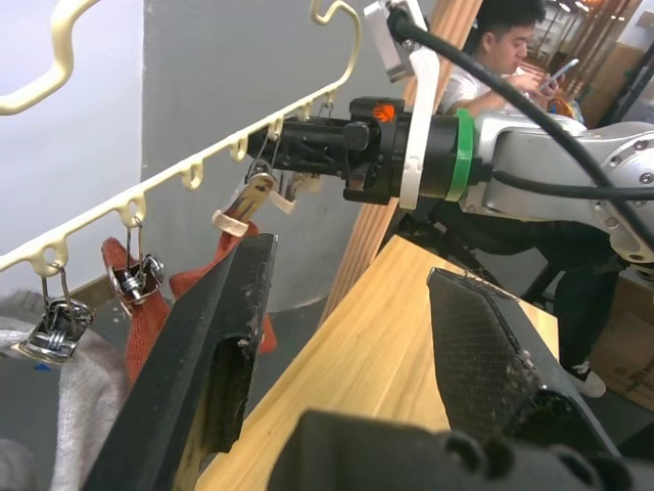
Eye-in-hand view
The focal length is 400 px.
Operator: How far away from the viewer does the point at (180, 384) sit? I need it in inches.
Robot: ~2.2 in
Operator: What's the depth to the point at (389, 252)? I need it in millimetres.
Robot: ~712 mm
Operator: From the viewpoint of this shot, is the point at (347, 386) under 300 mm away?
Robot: no
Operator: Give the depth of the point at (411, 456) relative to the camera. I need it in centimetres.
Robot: ~4.3 cm
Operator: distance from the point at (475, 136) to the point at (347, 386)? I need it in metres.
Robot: ~0.332 m
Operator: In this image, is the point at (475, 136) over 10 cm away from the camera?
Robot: yes
